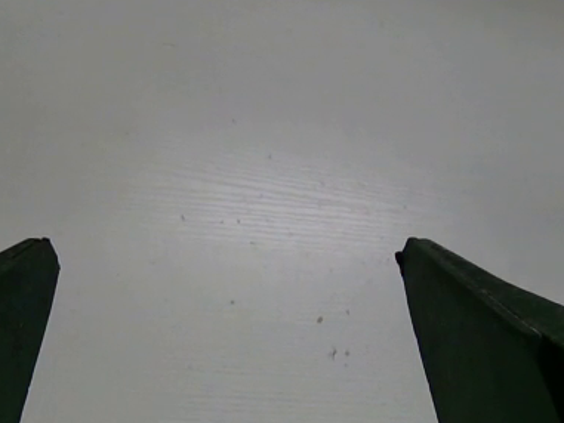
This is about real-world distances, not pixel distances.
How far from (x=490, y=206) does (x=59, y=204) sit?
370 mm

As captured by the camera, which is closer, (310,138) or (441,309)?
(441,309)

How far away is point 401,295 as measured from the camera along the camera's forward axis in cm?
48.1

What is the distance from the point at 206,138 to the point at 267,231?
8.9 cm

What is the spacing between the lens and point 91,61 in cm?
44.5

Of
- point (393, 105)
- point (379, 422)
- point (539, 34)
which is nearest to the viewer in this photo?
point (379, 422)

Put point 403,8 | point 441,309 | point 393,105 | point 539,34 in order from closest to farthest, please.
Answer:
point 441,309, point 393,105, point 403,8, point 539,34

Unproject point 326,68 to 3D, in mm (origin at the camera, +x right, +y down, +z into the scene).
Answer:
(39, -127, 514)

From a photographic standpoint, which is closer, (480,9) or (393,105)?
(393,105)

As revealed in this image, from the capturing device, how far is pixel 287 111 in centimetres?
49.0

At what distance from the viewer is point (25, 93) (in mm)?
421

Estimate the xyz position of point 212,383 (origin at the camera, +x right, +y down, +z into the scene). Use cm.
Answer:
(-5.0, 12.2, 41.4)

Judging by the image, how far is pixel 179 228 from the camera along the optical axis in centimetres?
43.5

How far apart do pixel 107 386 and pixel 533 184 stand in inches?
16.45

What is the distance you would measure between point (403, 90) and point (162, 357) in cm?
31.7

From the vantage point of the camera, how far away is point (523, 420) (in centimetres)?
8.9

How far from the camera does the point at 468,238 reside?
0.517m

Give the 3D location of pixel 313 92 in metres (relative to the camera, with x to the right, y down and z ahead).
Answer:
(0.027, -0.104, 0.504)

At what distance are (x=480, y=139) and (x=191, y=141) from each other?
0.274m

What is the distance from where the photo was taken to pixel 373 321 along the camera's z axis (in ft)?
1.533

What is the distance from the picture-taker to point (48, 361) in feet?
1.254

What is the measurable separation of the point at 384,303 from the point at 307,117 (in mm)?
167
